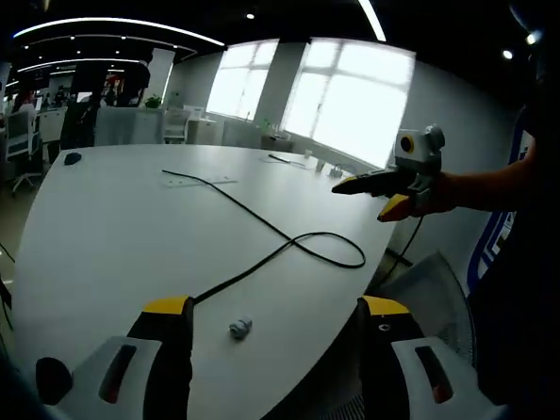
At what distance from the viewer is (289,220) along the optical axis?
592 millimetres

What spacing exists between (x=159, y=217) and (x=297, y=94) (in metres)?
3.221

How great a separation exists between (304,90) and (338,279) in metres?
3.199

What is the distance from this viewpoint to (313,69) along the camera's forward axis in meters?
2.638

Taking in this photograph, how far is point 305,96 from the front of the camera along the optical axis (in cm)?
282.1

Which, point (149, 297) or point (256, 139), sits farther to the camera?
point (256, 139)

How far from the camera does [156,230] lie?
1.166ft

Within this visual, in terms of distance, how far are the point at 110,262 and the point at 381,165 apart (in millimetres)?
2750

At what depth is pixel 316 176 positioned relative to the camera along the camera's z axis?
134.7cm

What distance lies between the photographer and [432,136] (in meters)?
0.224

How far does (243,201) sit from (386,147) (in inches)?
93.11

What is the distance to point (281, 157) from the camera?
1595 mm

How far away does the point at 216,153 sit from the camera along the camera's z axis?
111.4 centimetres

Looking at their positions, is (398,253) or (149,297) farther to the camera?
(398,253)

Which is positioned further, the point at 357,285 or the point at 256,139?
the point at 256,139

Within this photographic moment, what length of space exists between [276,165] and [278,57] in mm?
2987

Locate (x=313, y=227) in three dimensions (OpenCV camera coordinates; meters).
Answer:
(0.102, 0.053, 0.601)

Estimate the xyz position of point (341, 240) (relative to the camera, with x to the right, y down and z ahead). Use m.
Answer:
(0.185, 0.091, 0.574)

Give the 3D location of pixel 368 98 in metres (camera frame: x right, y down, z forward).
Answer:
(1.226, -1.538, 2.249)

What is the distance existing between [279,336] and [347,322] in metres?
0.139

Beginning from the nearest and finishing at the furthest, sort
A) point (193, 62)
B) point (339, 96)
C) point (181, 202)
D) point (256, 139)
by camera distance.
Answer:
1. point (181, 202)
2. point (256, 139)
3. point (339, 96)
4. point (193, 62)

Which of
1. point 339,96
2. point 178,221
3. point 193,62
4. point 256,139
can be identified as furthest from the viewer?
point 193,62

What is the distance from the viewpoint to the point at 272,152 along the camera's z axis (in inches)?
68.81
